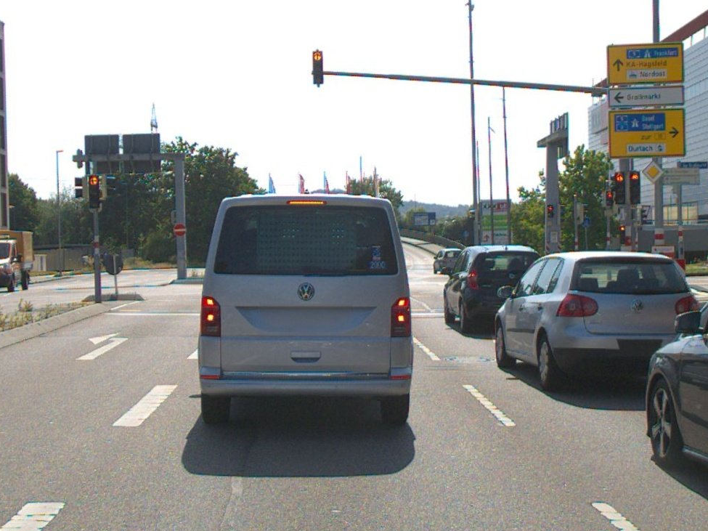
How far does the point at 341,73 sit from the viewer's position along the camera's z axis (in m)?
30.6

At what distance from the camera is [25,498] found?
7205mm

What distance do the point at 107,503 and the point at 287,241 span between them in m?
3.19

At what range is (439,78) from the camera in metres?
30.6

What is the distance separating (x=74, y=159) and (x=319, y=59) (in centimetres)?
2830

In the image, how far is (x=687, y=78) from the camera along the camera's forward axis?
30.4m

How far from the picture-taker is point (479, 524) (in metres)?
6.71

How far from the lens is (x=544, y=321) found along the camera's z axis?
13054 millimetres

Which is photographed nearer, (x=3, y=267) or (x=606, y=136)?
(x=606, y=136)

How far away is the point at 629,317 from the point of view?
1244 centimetres

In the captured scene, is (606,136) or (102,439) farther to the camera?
(606,136)

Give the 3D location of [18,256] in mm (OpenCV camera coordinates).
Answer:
(-14790, -391, 51492)

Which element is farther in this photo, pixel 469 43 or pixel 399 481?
pixel 469 43

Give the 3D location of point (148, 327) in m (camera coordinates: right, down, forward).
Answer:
(-3.90, 1.11, 22.25)

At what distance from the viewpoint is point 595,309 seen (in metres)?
12.4

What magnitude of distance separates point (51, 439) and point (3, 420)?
4.37ft

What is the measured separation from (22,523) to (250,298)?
356 centimetres

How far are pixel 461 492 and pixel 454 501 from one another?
0.65 ft

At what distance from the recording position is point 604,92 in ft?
100

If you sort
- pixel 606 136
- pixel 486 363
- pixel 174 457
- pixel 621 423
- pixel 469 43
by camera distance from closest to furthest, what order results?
pixel 174 457 < pixel 621 423 < pixel 486 363 < pixel 606 136 < pixel 469 43

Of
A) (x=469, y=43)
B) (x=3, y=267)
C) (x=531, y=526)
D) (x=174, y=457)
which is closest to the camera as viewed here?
(x=531, y=526)

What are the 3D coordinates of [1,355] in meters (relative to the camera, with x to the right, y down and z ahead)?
(-5.02, 1.22, 16.65)

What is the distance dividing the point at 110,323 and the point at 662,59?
16.1 m
